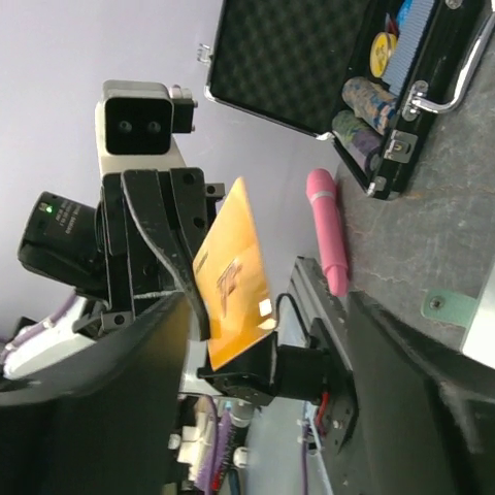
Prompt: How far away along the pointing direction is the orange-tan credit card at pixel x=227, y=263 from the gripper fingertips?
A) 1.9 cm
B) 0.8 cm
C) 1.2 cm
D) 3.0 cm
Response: D

